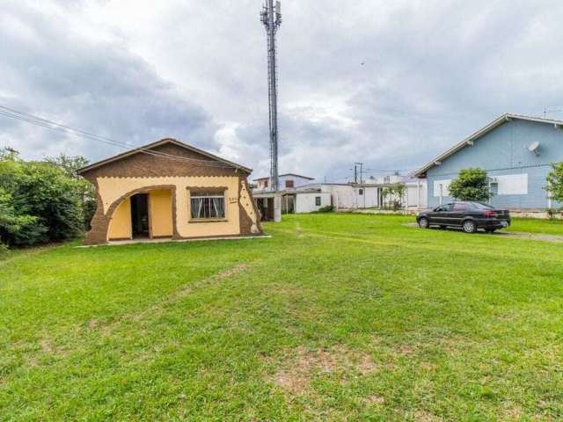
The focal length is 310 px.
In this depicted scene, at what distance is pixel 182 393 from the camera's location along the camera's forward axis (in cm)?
288

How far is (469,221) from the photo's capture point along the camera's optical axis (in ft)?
47.4

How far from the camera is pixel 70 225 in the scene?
14.3 meters

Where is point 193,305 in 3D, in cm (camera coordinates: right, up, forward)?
(-147, -158, 520)

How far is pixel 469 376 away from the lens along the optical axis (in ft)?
10.0

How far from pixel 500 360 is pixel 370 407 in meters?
1.70

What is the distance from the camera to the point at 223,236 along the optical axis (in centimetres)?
1383

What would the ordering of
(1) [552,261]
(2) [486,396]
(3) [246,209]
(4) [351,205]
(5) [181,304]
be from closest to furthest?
1. (2) [486,396]
2. (5) [181,304]
3. (1) [552,261]
4. (3) [246,209]
5. (4) [351,205]

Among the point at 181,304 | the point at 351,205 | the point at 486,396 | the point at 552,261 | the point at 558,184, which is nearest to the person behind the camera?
the point at 486,396

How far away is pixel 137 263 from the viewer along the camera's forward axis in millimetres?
8703

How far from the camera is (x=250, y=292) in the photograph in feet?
19.2

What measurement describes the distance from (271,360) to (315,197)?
32990 millimetres

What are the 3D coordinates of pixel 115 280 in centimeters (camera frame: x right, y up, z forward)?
(-369, -154, 691)

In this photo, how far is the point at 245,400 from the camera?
280cm

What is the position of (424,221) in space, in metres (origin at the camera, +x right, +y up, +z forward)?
(7.78, -0.55, 16.91)

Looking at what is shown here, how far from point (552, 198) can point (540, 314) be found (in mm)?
17758

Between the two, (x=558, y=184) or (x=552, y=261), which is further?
(x=558, y=184)

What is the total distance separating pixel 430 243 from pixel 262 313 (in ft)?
28.3

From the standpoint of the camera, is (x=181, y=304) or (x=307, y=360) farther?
(x=181, y=304)

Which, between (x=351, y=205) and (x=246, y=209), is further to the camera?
(x=351, y=205)

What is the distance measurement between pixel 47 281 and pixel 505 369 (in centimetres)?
836

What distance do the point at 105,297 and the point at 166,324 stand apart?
2.02 metres

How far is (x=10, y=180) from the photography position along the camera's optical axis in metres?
12.2
